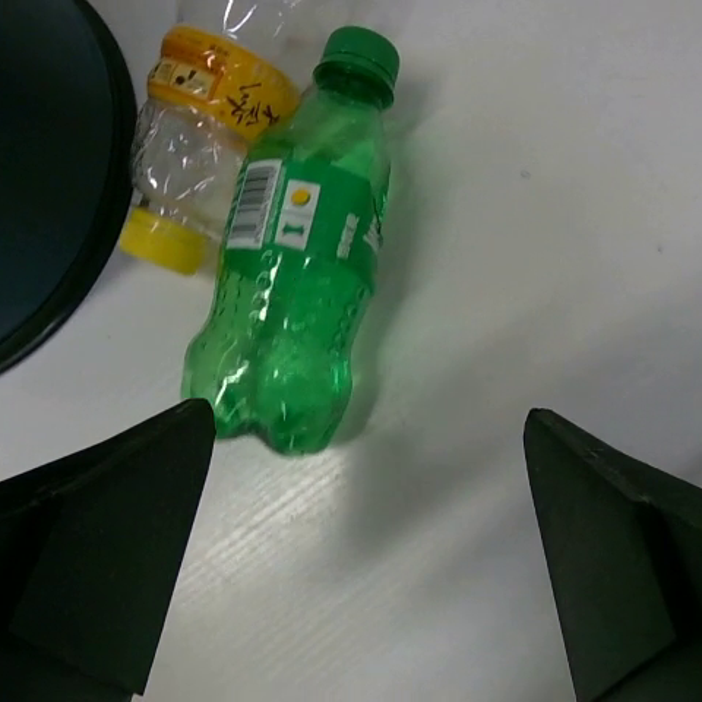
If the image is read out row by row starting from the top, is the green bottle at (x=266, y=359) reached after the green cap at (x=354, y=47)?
Yes.
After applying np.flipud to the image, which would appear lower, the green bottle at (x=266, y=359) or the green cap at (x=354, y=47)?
The green cap.
